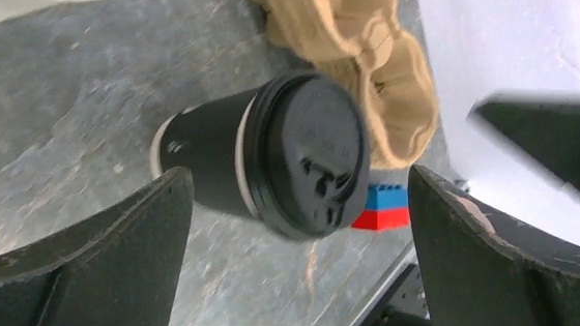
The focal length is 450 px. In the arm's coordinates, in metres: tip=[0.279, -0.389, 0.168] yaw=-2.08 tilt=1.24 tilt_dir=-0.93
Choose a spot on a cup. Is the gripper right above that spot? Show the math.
Cup: at (270, 146)
Where the gripper would land: (85, 184)
Gap right in the picture ≈ 0.033 m
Gap up in the picture ≈ 0.016 m
Picture right, in the arm's axes = (cos(yaw), sin(yaw)) = (cos(-2.08), sin(-2.08)) = (-0.487, -0.873)
Picture up, in the arm's axes = (-sin(yaw), cos(yaw)) = (0.873, -0.487)
Move = gap right * picture right + gap up * picture up = 0.033 * (-0.487, -0.873) + 0.016 * (0.873, -0.487) = (-0.002, -0.037) m
New position = tip + move = (0.279, -0.389) + (-0.002, -0.037) = (0.277, -0.426) m
Length of the move = sqrt((-0.002)^2 + (-0.037)^2) = 0.037 m
Lined up (within 0.02 m)? 0.037 >= 0.02, so no
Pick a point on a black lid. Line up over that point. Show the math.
Black lid: at (314, 161)
Where the gripper would land: (85, 184)
Gap right in the picture ≈ 0.057 m
Gap up in the picture ≈ 0.010 m
Picture right, in the arm's axes = (cos(yaw), sin(yaw)) = (cos(-2.08), sin(-2.08)) = (-0.487, -0.873)
Picture up, in the arm's axes = (-sin(yaw), cos(yaw)) = (0.873, -0.487)
Move = gap right * picture right + gap up * picture up = 0.057 * (-0.487, -0.873) + 0.010 * (0.873, -0.487) = (-0.019, -0.055) m
New position = tip + move = (0.279, -0.389) + (-0.019, -0.055) = (0.260, -0.444) m
Length of the move = sqrt((-0.019)^2 + (-0.055)^2) = 0.058 m
Lined up already (within 0.02 m)? 0.058 >= 0.02, so no
